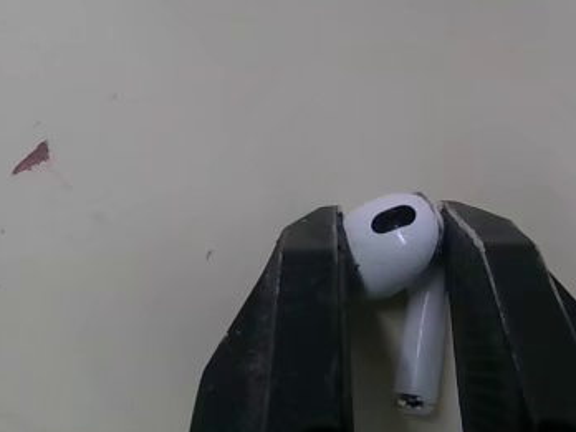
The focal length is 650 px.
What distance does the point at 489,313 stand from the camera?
72 mm

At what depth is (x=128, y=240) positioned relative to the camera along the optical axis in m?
0.105

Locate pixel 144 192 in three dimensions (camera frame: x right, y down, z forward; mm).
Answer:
(-23, -4, 108)

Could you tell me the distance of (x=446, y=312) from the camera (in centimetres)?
9.4

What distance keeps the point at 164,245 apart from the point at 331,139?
0.031 m

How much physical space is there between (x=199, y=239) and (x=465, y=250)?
0.042 m

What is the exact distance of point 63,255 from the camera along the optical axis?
0.105 metres

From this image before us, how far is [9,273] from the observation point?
0.105 metres

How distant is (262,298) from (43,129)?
0.059 metres

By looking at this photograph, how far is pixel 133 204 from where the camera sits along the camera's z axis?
107 mm

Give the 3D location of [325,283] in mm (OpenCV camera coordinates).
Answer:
(4, 8, 74)

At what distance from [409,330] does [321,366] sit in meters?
0.033

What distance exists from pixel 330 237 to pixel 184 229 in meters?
0.031

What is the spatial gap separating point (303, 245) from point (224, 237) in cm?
2.5

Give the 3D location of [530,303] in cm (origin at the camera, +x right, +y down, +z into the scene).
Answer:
(2.6, 1.0, 6.9)

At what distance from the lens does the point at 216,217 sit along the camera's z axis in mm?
104

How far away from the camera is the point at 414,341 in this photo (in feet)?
0.308

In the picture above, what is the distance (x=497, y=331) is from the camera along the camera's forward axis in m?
0.069
